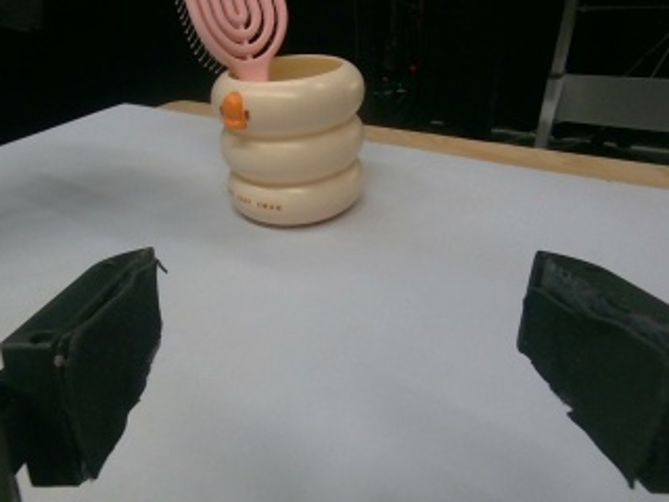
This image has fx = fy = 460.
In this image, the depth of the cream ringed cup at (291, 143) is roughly 0.283 meters.
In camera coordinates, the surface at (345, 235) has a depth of 0.310 meters.
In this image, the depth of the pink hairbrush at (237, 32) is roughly 0.291 meters.
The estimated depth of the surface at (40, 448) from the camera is 0.060 meters.
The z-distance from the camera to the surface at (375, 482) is 0.167 meters.
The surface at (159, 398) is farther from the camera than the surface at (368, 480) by 0.031 meters.
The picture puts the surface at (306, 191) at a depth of 0.301 meters.
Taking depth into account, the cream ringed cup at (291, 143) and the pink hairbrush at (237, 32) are 0.084 meters apart.
